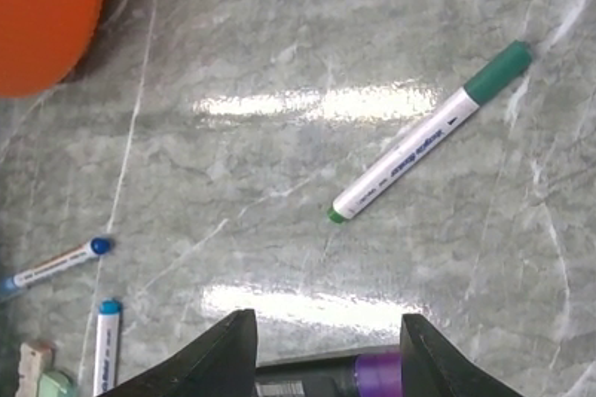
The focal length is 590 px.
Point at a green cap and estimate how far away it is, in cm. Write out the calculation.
Location: (510, 63)
Opposite edges: (470, 97), (529, 48)
Span in pixels = √((529 − 470)² + (97 − 48)²) = 77 px
Physical span ≈ 3.2 cm
Distance from the camera = focal length × physical span / span in pixels = 590 × 3.2 / 77 = 24.5 cm
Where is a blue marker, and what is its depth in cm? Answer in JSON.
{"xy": [94, 247], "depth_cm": 38.0}
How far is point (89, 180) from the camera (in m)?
0.39
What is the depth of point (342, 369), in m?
0.31
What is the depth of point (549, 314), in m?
0.28
